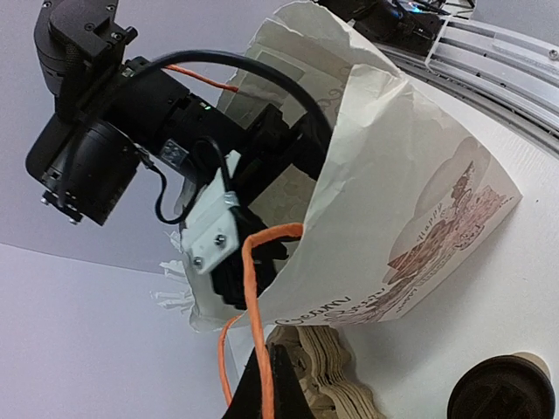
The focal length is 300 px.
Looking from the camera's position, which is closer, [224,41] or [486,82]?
[486,82]

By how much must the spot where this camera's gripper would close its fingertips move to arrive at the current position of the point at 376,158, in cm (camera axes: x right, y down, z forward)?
(4.6, -7.3, 3.0)

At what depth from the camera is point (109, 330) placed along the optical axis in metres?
0.591

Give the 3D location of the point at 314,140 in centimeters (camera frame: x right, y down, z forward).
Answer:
(2.7, -4.0, 18.1)

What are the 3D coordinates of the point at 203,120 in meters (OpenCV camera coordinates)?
(-0.046, -0.058, 0.194)

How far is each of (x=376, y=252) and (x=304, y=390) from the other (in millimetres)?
251

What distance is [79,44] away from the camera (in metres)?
0.138

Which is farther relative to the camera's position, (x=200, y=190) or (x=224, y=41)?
(x=224, y=41)

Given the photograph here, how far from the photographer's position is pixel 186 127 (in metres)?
0.189

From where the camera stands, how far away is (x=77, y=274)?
0.659 m

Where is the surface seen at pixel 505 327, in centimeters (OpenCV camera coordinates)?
(23.4, 12.3, 21.5)

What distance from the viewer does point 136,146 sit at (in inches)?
7.57

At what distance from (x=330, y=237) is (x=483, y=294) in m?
0.231

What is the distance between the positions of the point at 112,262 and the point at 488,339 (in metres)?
0.843

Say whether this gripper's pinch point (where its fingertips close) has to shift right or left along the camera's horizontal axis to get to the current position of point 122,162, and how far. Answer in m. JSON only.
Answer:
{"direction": "left", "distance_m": 0.097}

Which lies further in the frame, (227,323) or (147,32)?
(147,32)

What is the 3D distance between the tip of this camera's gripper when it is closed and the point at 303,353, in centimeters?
34.8

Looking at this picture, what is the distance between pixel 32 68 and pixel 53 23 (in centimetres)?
45.4

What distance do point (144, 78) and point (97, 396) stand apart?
61.2 cm

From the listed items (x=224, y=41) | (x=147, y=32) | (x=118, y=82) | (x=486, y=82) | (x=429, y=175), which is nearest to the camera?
(x=429, y=175)

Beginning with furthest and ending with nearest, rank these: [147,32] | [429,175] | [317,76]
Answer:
1. [147,32]
2. [317,76]
3. [429,175]

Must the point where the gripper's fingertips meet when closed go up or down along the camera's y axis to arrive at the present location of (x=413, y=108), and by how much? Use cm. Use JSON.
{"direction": "up", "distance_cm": 9.5}

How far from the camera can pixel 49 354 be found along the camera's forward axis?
1.491 ft

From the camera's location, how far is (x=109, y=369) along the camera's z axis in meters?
0.513

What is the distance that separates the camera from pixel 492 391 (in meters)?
0.138

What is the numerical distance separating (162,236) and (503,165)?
74.3 cm

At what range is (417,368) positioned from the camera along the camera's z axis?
0.287 metres
